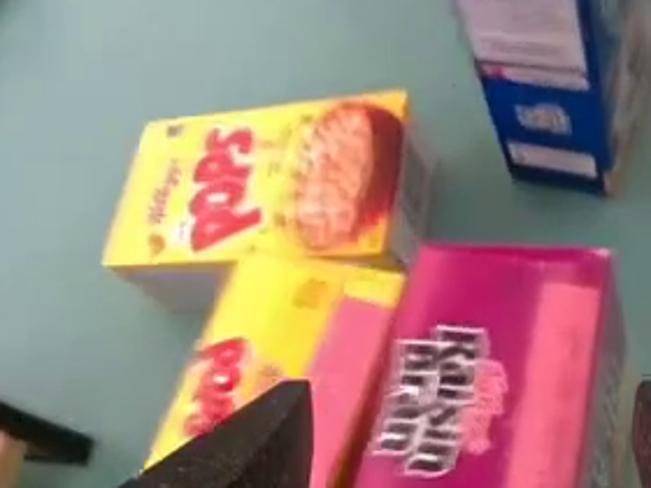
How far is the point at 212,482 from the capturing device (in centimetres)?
7.4

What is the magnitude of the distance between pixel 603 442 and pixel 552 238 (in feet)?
0.472

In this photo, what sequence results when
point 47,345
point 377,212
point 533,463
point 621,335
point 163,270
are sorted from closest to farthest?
point 533,463 → point 621,335 → point 377,212 → point 163,270 → point 47,345

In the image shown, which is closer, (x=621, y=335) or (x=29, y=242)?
(x=621, y=335)

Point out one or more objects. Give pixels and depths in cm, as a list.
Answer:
- magenta Raisin Bran carton (489, 431): 13.3 cm

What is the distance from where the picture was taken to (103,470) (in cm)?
31.5

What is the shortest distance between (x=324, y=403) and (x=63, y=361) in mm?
234

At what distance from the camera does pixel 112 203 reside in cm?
39.0

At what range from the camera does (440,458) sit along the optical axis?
0.440 feet

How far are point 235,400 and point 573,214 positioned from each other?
0.177 metres

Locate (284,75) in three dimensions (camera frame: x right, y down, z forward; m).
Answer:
(-0.019, -0.084, 0.386)

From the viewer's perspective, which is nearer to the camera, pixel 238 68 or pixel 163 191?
pixel 163 191

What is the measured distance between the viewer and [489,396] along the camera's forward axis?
13.7cm

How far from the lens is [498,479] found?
0.421 feet

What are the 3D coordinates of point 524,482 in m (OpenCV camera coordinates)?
(0.035, 0.042, 0.127)

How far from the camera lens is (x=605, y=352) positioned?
0.145 metres

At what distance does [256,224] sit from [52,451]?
12.1cm

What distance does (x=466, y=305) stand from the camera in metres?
0.148
